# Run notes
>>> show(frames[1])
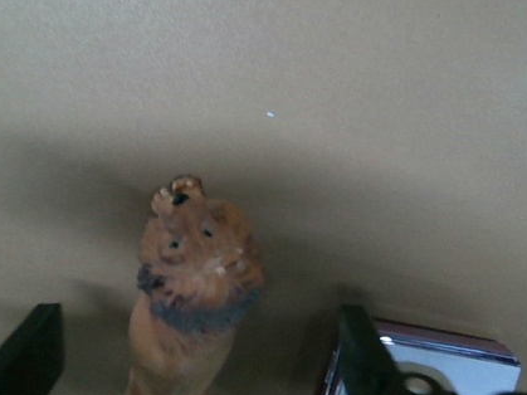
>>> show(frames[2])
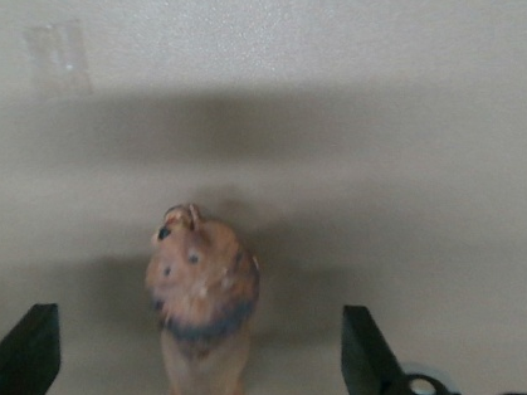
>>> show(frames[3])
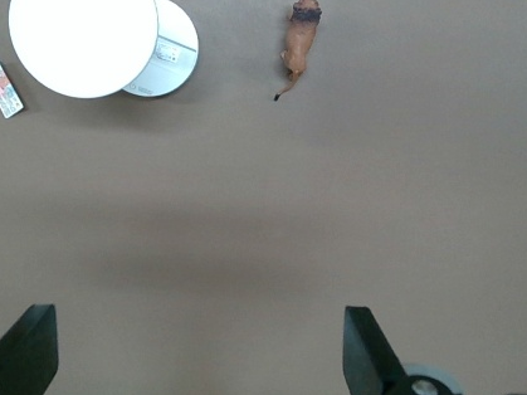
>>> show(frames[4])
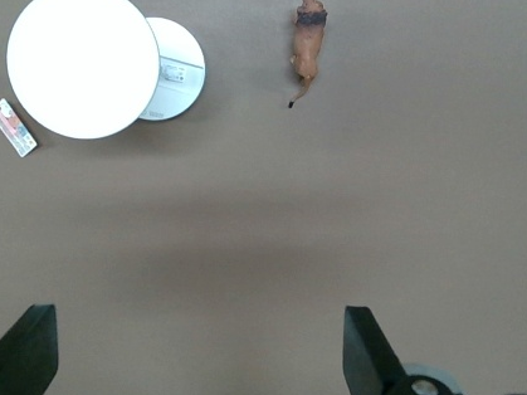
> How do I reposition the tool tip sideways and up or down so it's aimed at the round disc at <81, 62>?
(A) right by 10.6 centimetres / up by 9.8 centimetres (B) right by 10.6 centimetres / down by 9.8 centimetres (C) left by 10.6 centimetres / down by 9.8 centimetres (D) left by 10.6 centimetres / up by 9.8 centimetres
(D) left by 10.6 centimetres / up by 9.8 centimetres
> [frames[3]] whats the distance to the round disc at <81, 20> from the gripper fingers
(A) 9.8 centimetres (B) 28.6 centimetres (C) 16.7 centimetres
(B) 28.6 centimetres
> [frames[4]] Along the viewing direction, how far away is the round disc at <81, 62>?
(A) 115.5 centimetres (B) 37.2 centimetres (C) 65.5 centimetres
(B) 37.2 centimetres
